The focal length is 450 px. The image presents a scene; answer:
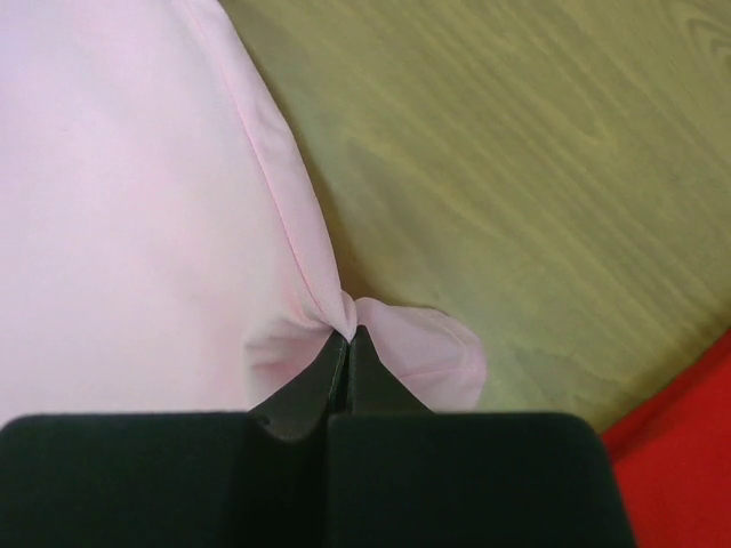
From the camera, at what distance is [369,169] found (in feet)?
0.749

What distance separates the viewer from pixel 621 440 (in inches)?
8.13

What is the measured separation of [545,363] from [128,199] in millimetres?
228

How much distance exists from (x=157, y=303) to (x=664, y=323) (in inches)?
10.13

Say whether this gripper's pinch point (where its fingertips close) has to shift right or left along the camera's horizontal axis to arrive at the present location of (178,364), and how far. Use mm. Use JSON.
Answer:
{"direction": "left", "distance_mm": 90}

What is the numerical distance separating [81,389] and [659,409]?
28.3cm

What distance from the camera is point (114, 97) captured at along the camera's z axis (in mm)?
231

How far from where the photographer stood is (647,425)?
0.202 metres

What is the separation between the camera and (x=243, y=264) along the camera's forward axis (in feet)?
0.743

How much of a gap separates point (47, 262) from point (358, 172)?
167 mm

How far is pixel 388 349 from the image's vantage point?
0.215 m

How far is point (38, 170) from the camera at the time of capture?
0.230 meters

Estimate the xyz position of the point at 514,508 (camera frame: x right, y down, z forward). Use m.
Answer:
(0.010, 0.015, 0.029)

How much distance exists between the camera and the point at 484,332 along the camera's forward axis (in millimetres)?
225

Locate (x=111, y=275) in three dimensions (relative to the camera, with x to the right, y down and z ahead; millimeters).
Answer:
(-132, 0, 228)

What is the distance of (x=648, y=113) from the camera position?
0.745 feet

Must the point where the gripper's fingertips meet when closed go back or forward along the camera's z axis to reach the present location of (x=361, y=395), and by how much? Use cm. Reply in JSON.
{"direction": "back", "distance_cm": 6.1}

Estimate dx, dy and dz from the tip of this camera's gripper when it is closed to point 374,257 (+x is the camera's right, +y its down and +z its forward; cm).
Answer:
(0.9, -2.9, 7.8)

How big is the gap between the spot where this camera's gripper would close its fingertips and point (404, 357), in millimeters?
74

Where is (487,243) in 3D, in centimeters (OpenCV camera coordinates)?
(6.0, -1.6, 22.6)

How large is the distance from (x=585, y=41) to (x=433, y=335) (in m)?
0.170

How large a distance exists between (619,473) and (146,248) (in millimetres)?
247
